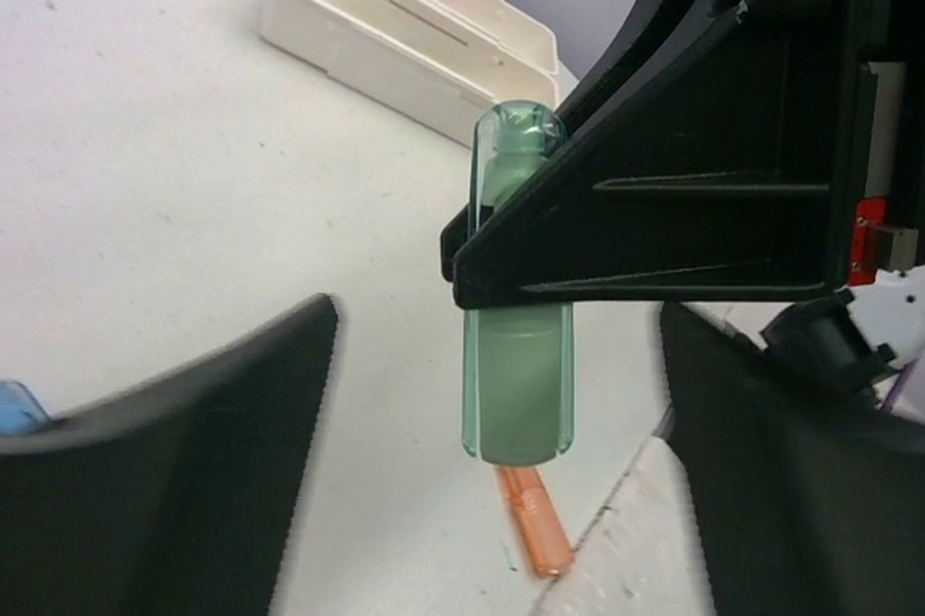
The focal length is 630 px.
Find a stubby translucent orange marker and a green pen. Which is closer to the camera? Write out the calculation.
Stubby translucent orange marker: pixel (549, 550), depth ≈ 36.5 cm
Green pen: pixel (517, 399), depth ≈ 14.3 cm
Compare the depths: 14.3 < 36.5
Closer to the camera: green pen
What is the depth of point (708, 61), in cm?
12.8
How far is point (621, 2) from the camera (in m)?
0.794
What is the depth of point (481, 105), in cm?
54.1
